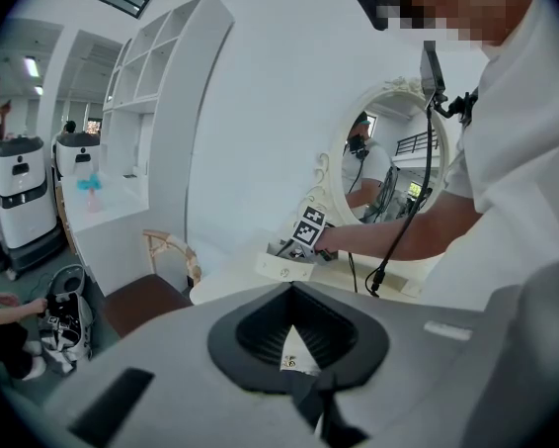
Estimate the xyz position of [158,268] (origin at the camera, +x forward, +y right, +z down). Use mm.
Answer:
(740, -714, 273)

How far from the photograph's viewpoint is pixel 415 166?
1.544 feet

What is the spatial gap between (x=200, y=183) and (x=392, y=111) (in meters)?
1.03

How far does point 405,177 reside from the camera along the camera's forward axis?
505 millimetres

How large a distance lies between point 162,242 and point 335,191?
0.82 metres

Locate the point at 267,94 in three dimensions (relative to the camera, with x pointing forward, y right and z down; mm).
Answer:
(538, -63, -588)

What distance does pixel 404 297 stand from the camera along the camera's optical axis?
0.50 m

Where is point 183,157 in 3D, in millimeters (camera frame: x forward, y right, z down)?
(708, -544, -361)

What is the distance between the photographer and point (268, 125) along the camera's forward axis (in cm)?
58.5

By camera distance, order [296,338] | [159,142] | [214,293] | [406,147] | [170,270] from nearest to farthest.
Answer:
[296,338] < [214,293] < [406,147] < [159,142] < [170,270]

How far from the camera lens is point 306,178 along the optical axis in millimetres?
600

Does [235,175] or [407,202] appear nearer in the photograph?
[407,202]

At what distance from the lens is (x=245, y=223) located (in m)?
0.79

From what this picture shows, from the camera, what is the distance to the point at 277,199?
0.68 meters

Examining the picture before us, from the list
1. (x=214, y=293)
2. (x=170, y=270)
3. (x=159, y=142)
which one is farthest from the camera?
(x=170, y=270)

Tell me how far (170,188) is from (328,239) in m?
0.84

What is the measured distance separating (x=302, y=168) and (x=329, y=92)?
34.7 centimetres

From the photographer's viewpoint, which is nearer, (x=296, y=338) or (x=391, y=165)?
(x=296, y=338)

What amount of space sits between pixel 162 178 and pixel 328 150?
0.81 m

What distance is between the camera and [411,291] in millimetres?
492

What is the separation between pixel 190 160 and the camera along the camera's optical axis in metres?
0.77

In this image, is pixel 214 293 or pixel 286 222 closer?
pixel 214 293

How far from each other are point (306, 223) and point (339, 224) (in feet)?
1.03
